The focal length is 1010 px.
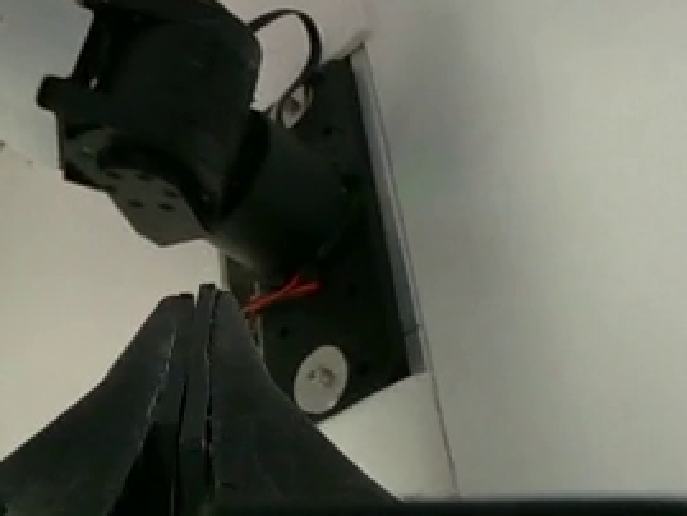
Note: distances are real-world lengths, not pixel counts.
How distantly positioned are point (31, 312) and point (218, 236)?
27.6 centimetres

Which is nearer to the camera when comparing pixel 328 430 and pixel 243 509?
pixel 243 509

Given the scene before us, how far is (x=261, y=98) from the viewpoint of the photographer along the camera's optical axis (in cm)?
56.4

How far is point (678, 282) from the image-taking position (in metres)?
0.341

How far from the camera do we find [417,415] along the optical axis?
1.276 feet

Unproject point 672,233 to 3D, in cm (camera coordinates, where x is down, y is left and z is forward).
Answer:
(-0.9, -10.9, 34.9)

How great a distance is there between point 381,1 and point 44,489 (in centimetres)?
48.4

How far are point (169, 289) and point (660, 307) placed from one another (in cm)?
28.8

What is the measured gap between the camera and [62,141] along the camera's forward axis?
37.6 cm

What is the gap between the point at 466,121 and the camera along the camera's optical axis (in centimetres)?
44.5

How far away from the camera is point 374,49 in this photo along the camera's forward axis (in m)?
0.519

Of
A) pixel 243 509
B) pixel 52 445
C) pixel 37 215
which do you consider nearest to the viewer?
pixel 243 509

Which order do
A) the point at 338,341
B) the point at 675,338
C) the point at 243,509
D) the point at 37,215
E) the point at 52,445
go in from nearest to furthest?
the point at 243,509 < the point at 52,445 < the point at 675,338 < the point at 338,341 < the point at 37,215

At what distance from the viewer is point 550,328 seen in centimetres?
36.7

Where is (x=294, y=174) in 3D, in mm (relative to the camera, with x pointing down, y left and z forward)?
(-36, 22, 435)

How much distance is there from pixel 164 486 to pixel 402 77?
426 mm

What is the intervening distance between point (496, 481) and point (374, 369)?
74 millimetres

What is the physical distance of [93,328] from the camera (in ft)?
1.938

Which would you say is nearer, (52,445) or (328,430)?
(52,445)

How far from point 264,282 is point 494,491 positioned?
0.162m

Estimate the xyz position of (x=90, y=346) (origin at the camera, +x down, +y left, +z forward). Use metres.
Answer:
(0.051, 0.148, 0.584)

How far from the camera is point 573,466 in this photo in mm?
337

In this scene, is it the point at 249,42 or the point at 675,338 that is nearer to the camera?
the point at 675,338
